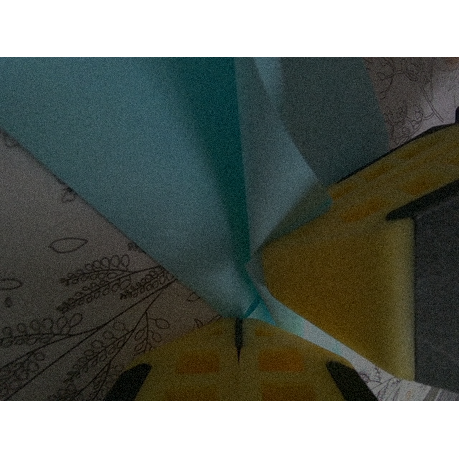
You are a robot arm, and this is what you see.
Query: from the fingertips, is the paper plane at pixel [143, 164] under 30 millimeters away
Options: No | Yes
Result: No
